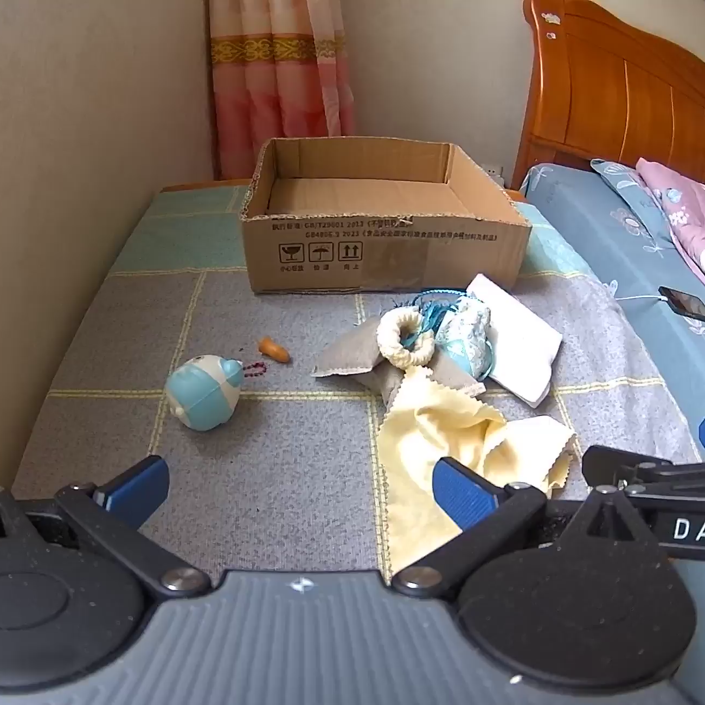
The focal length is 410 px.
Query: If you stood behind the lens, would the blue-white round toy be on your right compared to the blue patterned sachet @ (x=460, y=333)?
Result: no
Query: After a vertical flip (top swapped with bottom), which half of the image would the blue-white round toy be in, right or left?
Result: left
Query: If we cropped this photo down to only its right half, would the part of the white folded cloth @ (x=518, y=341) still be in it?
Result: yes
Query: After spinning the image half a turn, is the white folded cloth @ (x=518, y=341) on the right-hand side?
Result: no
Query: If paper is unrolled rightward across the image from beyond both, which of the blue patterned sachet @ (x=460, y=333) or the grey pouch vanishes under it first?
Result: the grey pouch
